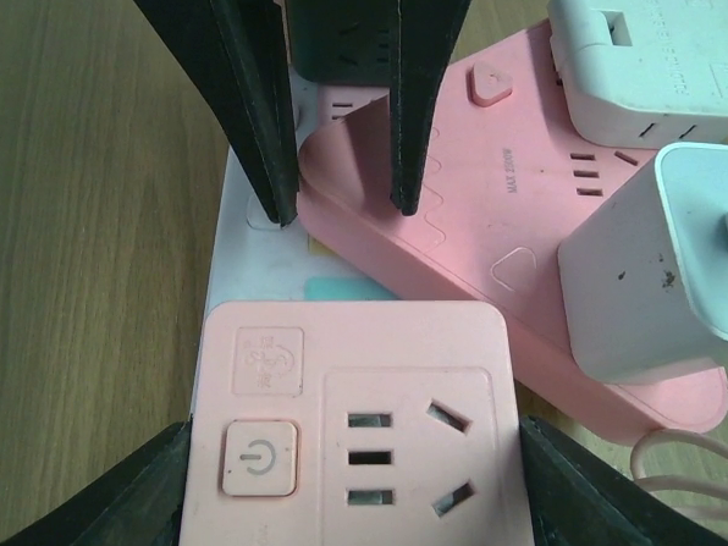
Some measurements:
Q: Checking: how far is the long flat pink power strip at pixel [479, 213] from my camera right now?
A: 0.137 metres.
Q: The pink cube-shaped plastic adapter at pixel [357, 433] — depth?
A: 0.084 metres.
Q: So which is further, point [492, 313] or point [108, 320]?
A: Point [108, 320].
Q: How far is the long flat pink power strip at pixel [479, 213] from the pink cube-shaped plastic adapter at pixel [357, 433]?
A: 0.077 metres.
